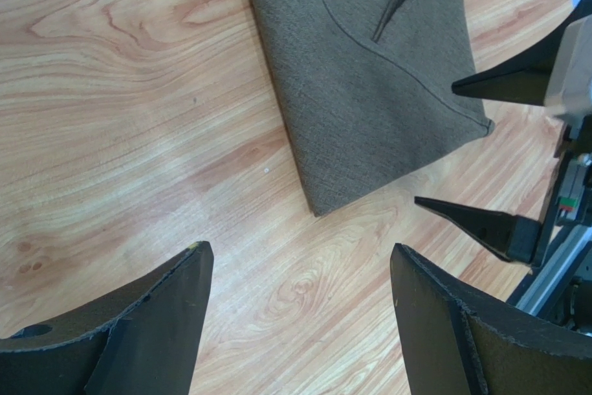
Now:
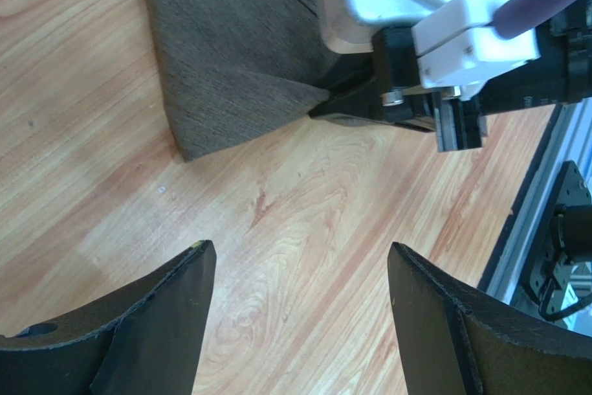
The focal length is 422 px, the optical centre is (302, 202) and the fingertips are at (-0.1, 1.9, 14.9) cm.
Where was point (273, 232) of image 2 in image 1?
[335, 227]
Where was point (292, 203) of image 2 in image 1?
[355, 208]
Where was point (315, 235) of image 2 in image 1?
[366, 239]
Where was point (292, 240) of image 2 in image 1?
[348, 237]
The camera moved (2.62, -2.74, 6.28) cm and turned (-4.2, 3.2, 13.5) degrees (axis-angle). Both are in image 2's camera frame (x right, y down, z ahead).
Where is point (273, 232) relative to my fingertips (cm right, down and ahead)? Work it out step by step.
Match in image 1: (335, 227)
Lens distortion: small
Corrected for the turn = (335, 227) rotated by (4.2, -3.2, -13.5) degrees = (313, 191)
Parallax in y = 191 − 232 = -41 px
Pixels from centre = 191 − 202 = -11 px
Depth = (focal length × move down − pixels from centre × move ahead) ÷ parallax = (422 × (-2.74) − (-11) × 6.28) ÷ (-41) = (-1156.28 − (-69.08)) ÷ (-41) = -1087.2 ÷ (-41) = 26.5 cm
Right of the camera = (x − centre x) × depth ÷ focal length = (273 − 302) × 26.5 ÷ 422 = -1.8 cm
Down from the camera = (y − centre y) × depth ÷ focal length = (232 − 202) × 26.5 ÷ 422 = 1.9 cm
Offset = (right, down, depth) − fingertips = (-1.8, 1.9, 26.5) − (-0.1, 1.9, 14.9) = (-1.7, 0.0, 11.6) cm
If I closed now, would that point be between the fingertips? no
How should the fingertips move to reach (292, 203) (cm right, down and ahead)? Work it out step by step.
Match in image 1: (355, 208)
Lens distortion: small
Corrected for the turn = (355, 208) rotated by (4.2, -3.2, -13.5) degrees = (328, 168)
Parallax in x = 328 − 292 = 36 px
Pixels from centre = 328 − 302 = 26 px
Depth = (focal length × move right − pixels from centre × move ahead) ÷ parallax = (422 × 2.62 − 26 × 6.28) ÷ 36 = (1105.64 − 163.28) ÷ 36 = 942.36 ÷ 36 = 26.2 cm
Right of the camera = (x − centre x) × depth ÷ focal length = (292 − 302) × 26.2 ÷ 422 = -0.6 cm
Down from the camera = (y − centre y) × depth ÷ focal length = (203 − 202) × 26.2 ÷ 422 = 0.1 cm
Offset = (right, down, depth) − fingertips = (-0.6, 0.1, 26.2) − (-0.1, 1.9, 14.9) = (-0.5, -1.8, 11.3) cm
If I closed now, would that point be between the fingertips? no
